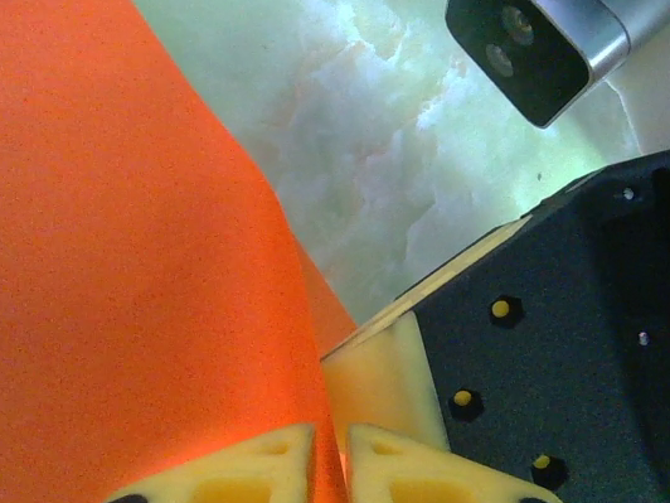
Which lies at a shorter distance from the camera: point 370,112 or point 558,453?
point 558,453
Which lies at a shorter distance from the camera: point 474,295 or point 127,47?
point 474,295
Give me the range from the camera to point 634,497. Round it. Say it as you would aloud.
three inches
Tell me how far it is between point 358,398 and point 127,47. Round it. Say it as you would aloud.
four inches
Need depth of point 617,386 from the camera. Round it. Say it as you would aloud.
three inches
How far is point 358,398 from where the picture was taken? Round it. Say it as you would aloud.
four inches
